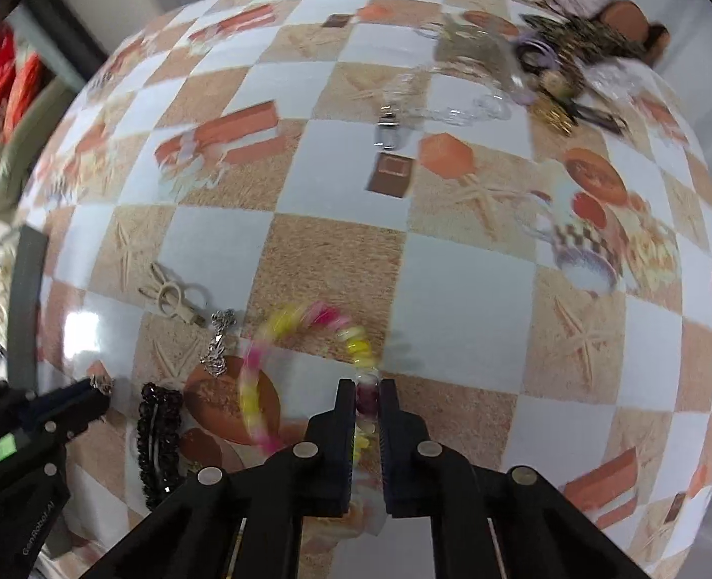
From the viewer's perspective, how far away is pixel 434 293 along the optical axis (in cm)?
13.7

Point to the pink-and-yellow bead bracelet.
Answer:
[291,321]

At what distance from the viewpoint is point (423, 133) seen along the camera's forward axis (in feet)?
0.51

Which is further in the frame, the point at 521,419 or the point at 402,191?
the point at 402,191

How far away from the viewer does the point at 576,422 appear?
0.12 meters

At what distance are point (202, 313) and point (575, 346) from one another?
0.619 feet

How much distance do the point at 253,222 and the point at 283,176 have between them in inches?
1.17

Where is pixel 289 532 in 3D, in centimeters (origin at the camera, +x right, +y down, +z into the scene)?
(-1.4, 4.8, 4.7)

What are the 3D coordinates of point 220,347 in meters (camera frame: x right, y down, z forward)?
(-0.066, 0.027, 0.139)

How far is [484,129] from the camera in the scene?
6.12 inches

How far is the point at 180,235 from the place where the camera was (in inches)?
6.11

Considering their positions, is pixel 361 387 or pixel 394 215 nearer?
pixel 361 387

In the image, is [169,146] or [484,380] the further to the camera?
[169,146]

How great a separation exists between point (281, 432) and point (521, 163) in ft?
0.62

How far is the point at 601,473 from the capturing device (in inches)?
4.22

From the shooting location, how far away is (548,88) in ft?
0.50

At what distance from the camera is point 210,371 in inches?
5.38

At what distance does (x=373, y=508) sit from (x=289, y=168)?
0.18 m
